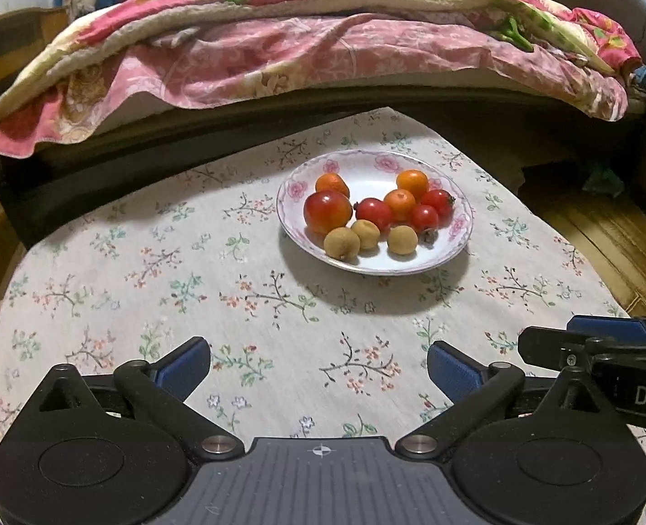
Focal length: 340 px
Estimate depth: the spot at (449, 291). Reply in plain English. Answer: Measured from the camera, the spot at (449, 291) is 11.0 in away.
Tell me which of the spot at (236, 377) and the spot at (149, 204) sits nearer to the lens. Reply in plain English. Answer: Between the spot at (236, 377) and the spot at (149, 204), the one that comes first in depth is the spot at (236, 377).
7 in — is the spot at (364, 52) closer than that to the camera? Answer: no
So how much further back is the spot at (206, 23) than the spot at (432, 327), then? Reply in plain English. Answer: The distance from the camera to the spot at (206, 23) exceeds that to the spot at (432, 327) by 2.0 in.
